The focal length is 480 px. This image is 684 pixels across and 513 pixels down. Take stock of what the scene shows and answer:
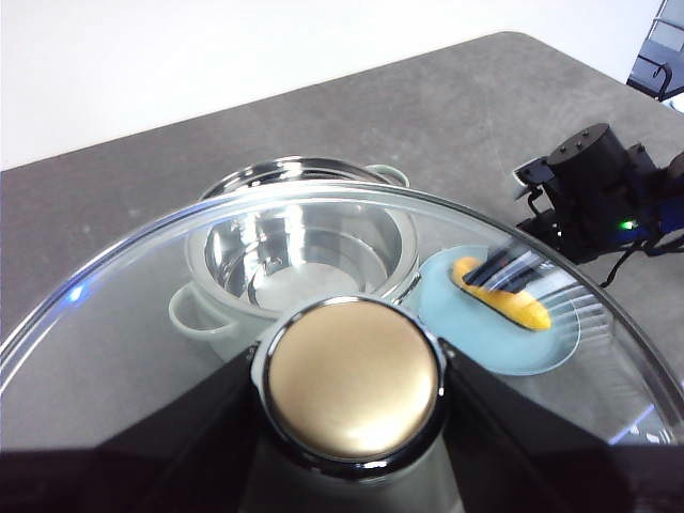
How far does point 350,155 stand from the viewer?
0.803 metres

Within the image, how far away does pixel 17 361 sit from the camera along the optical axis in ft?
0.505

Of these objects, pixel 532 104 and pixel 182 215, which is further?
pixel 532 104

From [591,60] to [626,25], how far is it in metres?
0.145

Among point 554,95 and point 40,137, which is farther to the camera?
point 554,95

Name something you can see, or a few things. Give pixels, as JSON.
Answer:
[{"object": "open steamer", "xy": [213, 321]}, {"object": "glass lid", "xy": [159, 290]}, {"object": "corn", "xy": [501, 298]}]

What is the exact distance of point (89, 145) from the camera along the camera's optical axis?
32.14 inches

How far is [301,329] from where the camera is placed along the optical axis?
106 millimetres

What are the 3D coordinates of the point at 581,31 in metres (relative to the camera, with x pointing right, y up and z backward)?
(0.633, 0.617, -1.331)

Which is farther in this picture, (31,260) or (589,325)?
(31,260)

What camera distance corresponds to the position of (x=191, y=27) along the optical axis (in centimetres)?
78.1

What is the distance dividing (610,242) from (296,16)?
2.199 feet

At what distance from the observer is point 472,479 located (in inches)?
3.90

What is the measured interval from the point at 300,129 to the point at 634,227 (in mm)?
562

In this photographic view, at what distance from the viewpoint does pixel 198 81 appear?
0.848 m

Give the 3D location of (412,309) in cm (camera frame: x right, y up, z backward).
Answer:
(6.4, -5.4, -50.2)

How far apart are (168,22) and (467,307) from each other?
2.076ft

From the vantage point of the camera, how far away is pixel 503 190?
75.0 cm
